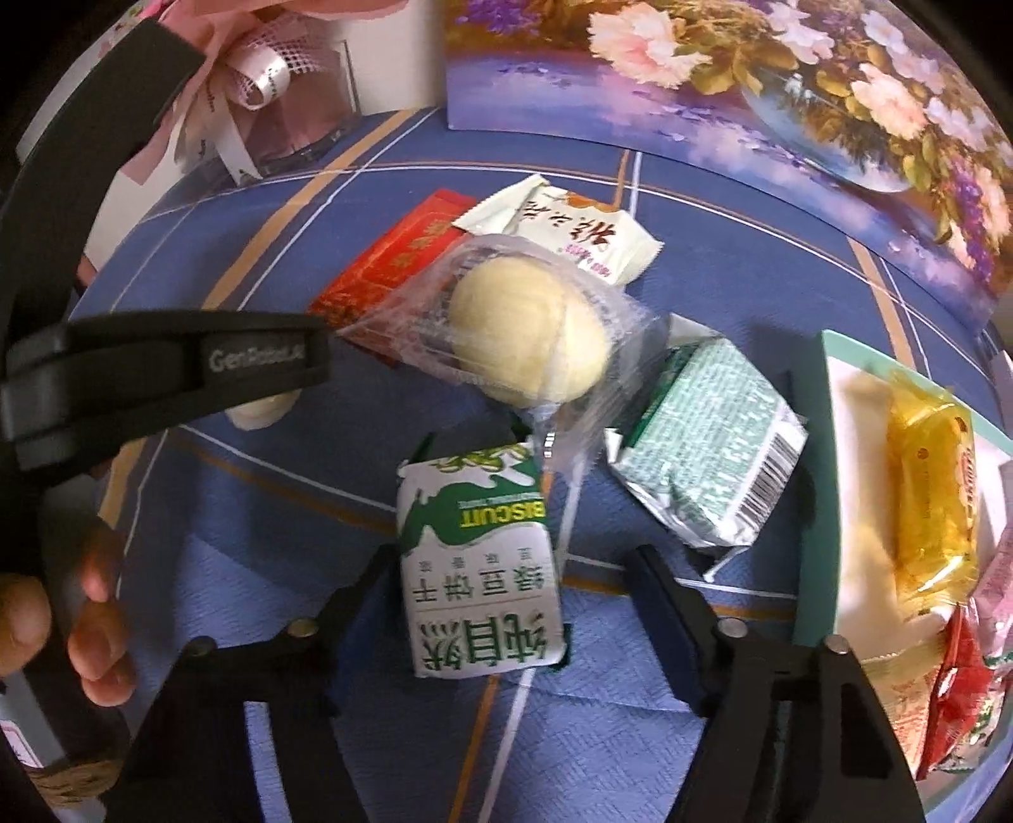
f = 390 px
Quick check: width of the green-patterned snack packet near [473, 535]?
Answer: A gripper closing on the green-patterned snack packet near [473, 535] needs an opening of about 1.6in.
What depth would a depth sensor at the camera report for the green-patterned snack packet near [473, 535]?
Answer: The camera sees the green-patterned snack packet near [473, 535] at a depth of 3.9in.
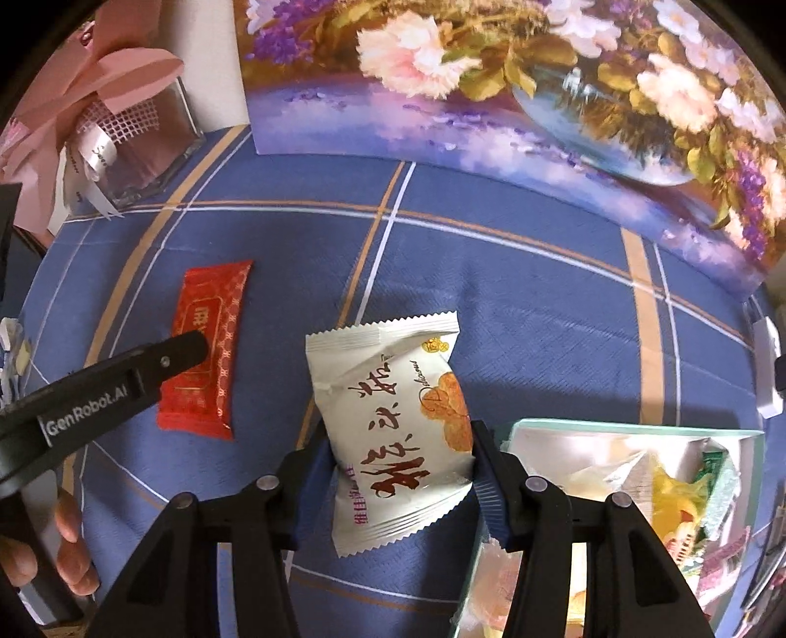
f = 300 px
Quick check: width of the white packet near [388, 399]?
Answer: A gripper closing on the white packet near [388, 399] needs an opening of about 1.9in.
What depth would a depth sensor at the camera report for the white packet near [388, 399]?
Answer: The camera sees the white packet near [388, 399] at a depth of 4.2in.
